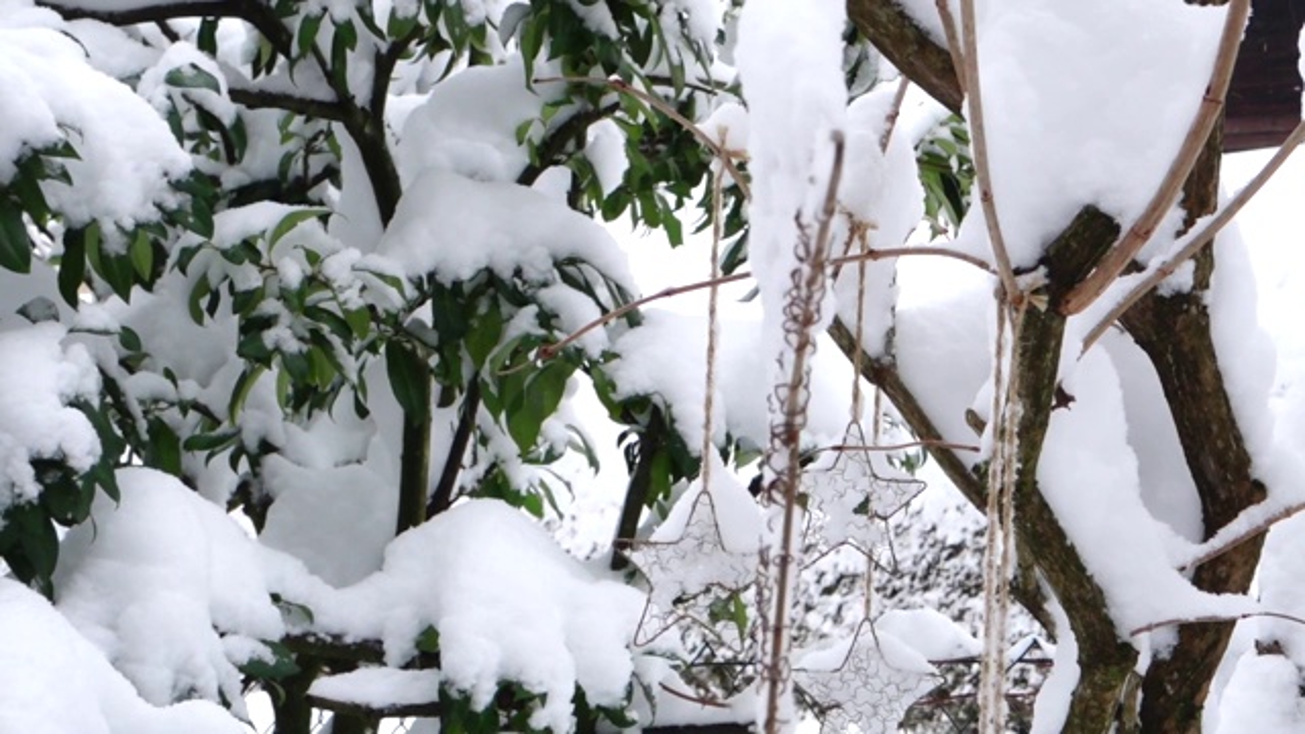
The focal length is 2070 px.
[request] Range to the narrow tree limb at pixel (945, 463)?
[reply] 2.33 meters
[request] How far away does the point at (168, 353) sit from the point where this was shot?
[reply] 3.33 meters
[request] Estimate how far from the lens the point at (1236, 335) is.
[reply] 2.20 meters
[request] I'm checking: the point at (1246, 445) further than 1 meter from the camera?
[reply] Yep
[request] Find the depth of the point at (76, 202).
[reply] 2.56 meters
